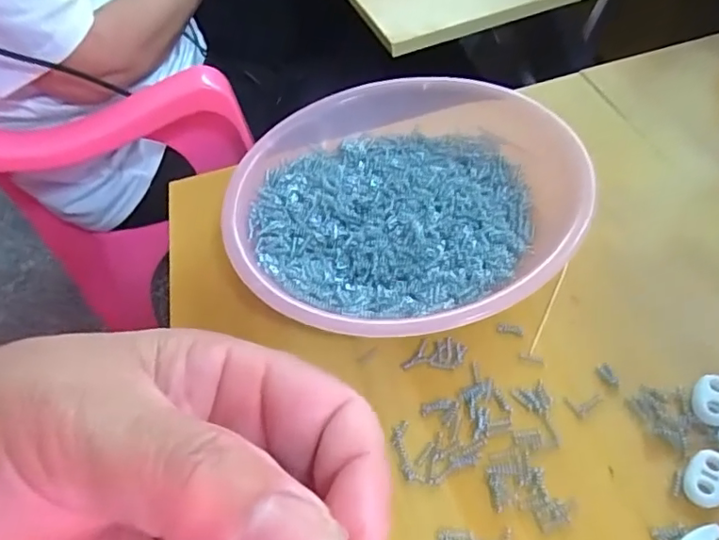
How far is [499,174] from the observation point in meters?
0.330

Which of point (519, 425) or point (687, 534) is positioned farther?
point (519, 425)

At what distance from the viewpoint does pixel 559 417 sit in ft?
0.812

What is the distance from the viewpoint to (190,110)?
569 millimetres

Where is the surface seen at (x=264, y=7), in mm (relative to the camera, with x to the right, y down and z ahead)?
(-128, -355, 780)

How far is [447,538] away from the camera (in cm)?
22.1

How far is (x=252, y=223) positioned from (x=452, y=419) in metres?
0.146

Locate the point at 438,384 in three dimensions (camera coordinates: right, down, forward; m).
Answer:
(0.037, 0.053, 0.267)

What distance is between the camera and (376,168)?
344mm

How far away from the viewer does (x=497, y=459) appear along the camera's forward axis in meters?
0.238

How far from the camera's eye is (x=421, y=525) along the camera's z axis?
0.746ft

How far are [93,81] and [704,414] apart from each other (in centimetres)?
58.0

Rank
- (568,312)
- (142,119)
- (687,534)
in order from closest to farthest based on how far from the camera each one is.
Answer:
(687,534) < (568,312) < (142,119)

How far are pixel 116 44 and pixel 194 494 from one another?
596 millimetres

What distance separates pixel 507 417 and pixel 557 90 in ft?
0.838

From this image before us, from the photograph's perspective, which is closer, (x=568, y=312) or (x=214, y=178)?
(x=568, y=312)

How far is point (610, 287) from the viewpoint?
0.297 metres

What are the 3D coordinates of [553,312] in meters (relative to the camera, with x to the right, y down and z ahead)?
(0.095, 0.021, 0.281)

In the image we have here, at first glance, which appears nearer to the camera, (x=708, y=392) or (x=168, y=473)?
(x=168, y=473)

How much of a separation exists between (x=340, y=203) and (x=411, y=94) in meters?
0.102

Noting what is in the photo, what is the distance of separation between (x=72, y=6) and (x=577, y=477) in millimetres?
594

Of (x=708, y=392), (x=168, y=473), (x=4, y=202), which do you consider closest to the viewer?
(x=168, y=473)

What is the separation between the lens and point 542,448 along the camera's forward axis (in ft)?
0.781
